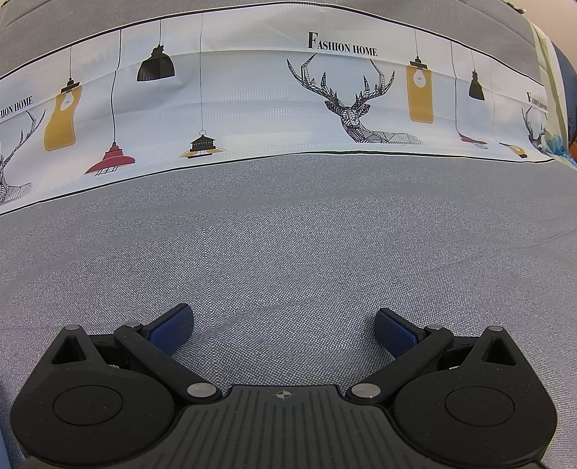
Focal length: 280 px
**Question:** Is the point at (396, 21) or is the point at (397, 206) the farther one from the camera?
**Answer:** point at (396, 21)

**Question:** What depth would a depth sensor at the camera report for the point at (389, 243)? Measure in centimetres. Just the number.
**Answer:** 21.0

**Question:** Can you measure the point at (389, 243) to the point at (327, 118)? Measure in centimetres. Just the number.
**Answer:** 28.1

